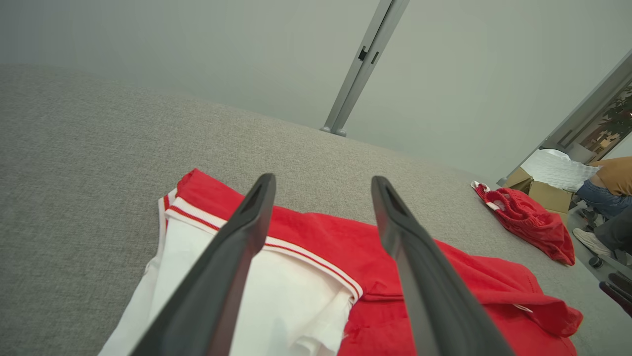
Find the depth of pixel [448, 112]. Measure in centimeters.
From the lens, pixel [448, 112] is about 81.0cm away.
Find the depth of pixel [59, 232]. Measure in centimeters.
From the lens, pixel [59, 232] is about 15.1cm away.
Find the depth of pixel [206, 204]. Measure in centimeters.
From the lens, pixel [206, 204] is about 19.2cm away.
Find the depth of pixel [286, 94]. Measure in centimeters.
From the lens, pixel [286, 94] is about 67.1cm away.
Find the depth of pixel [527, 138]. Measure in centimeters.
From the lens, pixel [527, 138] is about 96.6cm away.
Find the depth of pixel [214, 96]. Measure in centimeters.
From the lens, pixel [214, 96] is about 62.8cm away.
